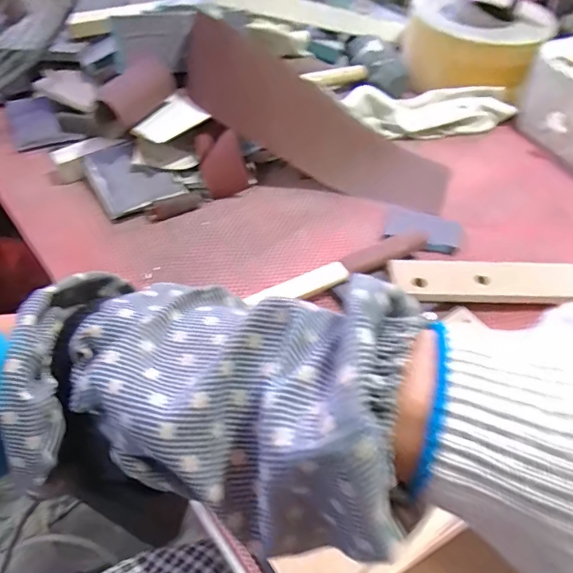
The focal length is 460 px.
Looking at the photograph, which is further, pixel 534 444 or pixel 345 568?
pixel 345 568

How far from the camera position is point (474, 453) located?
13.5 centimetres

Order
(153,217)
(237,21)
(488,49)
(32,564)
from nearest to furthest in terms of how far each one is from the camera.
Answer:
(153,217), (237,21), (488,49), (32,564)

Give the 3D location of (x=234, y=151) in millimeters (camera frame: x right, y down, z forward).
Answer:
(-72, -188, 639)

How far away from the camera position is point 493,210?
2.135 ft

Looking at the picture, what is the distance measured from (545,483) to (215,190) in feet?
1.87

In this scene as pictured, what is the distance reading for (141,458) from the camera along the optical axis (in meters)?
0.20

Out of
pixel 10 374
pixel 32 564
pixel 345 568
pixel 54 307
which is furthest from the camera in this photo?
pixel 32 564

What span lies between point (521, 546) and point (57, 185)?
0.69 meters

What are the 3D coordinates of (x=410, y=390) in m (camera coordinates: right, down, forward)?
(0.040, 0.033, 0.147)

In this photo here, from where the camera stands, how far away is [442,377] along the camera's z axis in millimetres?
146

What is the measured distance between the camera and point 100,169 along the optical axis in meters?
0.62

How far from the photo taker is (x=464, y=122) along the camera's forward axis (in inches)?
29.14

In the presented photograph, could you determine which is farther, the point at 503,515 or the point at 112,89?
the point at 112,89

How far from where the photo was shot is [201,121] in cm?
62.1

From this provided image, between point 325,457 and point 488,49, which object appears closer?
point 325,457

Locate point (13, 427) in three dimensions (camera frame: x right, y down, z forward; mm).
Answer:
(-114, 59, 192)

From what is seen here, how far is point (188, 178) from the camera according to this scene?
632 mm

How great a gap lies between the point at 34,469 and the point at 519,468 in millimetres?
190

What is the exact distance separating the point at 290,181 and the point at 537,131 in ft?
1.31

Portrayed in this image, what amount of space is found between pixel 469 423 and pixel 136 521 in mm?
192

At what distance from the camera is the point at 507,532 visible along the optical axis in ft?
0.44
